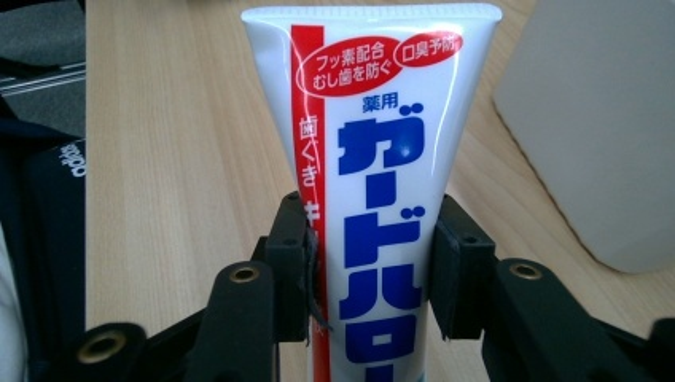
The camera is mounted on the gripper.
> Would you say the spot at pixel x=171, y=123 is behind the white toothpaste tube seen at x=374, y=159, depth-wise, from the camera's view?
Yep.
